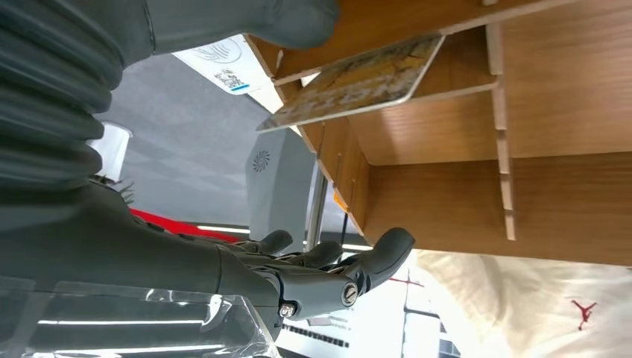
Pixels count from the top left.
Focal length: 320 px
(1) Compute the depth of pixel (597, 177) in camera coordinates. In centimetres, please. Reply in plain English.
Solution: Pixel (597, 177) has a depth from the camera of 18.2 cm.
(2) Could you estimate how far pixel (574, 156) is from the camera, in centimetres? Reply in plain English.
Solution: From the viewpoint of this photo, pixel (574, 156) is 19.2 cm away.
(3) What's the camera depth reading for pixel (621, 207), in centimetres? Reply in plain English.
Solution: From where the picture was taken, pixel (621, 207) is about 17.2 cm away.
